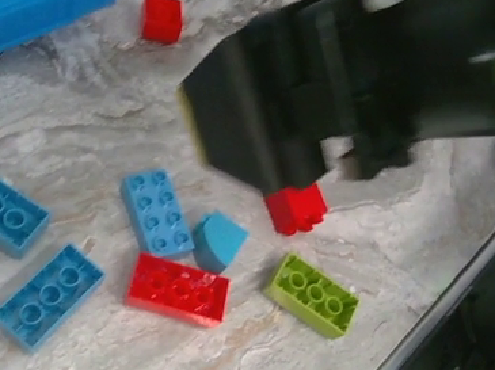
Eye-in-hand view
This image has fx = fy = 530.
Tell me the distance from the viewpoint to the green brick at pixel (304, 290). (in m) Approximately 0.38 m.
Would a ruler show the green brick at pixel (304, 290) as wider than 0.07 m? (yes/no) No.
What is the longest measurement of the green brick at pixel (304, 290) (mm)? Around 63 mm long.
